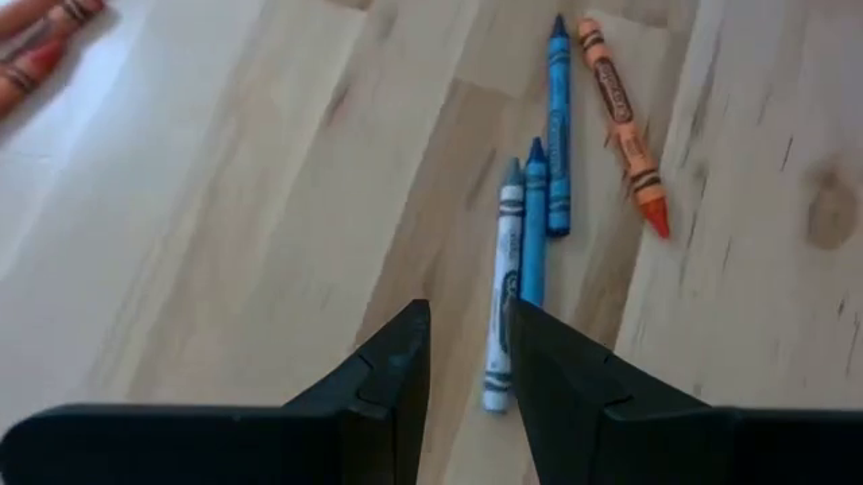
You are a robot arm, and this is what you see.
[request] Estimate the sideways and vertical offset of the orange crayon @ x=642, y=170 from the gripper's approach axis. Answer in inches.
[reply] Right: 2.6 inches and up: 1.1 inches
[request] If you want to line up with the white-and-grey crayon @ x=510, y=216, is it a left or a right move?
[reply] Right
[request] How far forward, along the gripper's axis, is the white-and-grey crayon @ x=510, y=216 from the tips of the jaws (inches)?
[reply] 2.2 inches
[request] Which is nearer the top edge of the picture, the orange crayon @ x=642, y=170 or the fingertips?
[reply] The orange crayon @ x=642, y=170
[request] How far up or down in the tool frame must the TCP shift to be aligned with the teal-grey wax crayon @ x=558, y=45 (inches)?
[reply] Up: 2.8 inches
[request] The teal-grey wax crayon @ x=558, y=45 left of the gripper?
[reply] No
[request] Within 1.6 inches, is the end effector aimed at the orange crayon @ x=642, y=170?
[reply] No
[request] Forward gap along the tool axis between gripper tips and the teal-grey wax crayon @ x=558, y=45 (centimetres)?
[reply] 9.3 centimetres
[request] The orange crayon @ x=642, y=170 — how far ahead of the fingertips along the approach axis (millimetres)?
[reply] 64 millimetres
